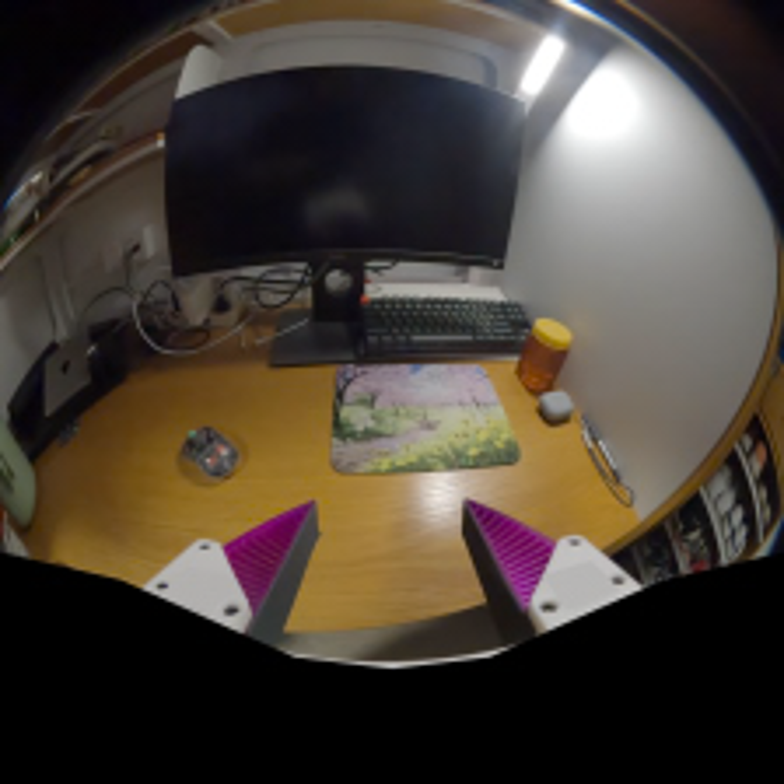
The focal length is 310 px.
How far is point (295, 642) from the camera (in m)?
0.756
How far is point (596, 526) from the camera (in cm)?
32.8
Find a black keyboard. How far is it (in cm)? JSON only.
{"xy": [442, 323], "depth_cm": 55.0}
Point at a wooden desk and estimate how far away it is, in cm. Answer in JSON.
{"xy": [211, 526], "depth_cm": 29.0}
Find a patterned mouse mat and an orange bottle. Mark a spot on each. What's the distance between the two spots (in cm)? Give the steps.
Patterned mouse mat: pixel (425, 418), depth ≈ 45.0 cm
Orange bottle: pixel (544, 351), depth ≈ 47.4 cm
Gap across the image ≈ 23.5 cm
Depth gap = 47.4 − 45.0 = 2.4 cm
Total distance = √(gap across the image² + depth gap²) = √(23.5² + 2.4²) = 23.6 cm
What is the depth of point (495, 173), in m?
0.363
